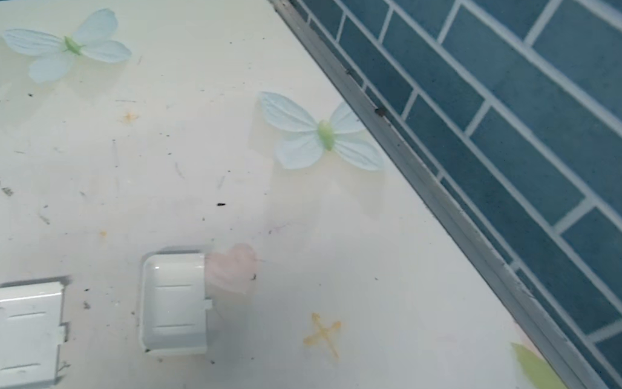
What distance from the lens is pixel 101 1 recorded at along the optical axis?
391 mm

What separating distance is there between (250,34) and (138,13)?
0.118m

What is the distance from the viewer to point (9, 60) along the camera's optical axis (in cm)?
31.5

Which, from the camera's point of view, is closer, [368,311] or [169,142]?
[368,311]

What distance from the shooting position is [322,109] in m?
0.366

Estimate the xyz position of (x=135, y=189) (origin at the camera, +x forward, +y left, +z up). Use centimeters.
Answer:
(27.3, 12.5, 0.2)

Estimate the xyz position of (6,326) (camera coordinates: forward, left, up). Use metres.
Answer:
(0.204, 0.171, -0.070)

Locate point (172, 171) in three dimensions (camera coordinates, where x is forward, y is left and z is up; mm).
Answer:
(290, 104, 16)

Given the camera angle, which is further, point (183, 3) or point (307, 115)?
point (183, 3)

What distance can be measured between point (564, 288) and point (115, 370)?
0.313 meters

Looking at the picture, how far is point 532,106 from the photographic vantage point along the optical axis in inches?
12.73

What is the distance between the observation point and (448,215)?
1.235 feet

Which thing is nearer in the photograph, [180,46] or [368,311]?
[368,311]

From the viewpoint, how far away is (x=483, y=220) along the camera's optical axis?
0.382 meters

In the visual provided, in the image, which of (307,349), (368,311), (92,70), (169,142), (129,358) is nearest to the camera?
(129,358)

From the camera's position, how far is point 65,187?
0.853 feet

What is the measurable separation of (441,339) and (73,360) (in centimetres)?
21.5

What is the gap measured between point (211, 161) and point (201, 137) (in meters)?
0.025

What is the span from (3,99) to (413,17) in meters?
0.357

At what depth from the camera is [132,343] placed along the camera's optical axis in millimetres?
218

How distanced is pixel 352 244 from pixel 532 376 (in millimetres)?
123

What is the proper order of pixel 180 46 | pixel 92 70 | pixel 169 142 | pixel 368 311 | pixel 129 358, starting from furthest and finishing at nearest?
1. pixel 180 46
2. pixel 92 70
3. pixel 169 142
4. pixel 368 311
5. pixel 129 358

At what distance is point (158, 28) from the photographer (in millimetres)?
385
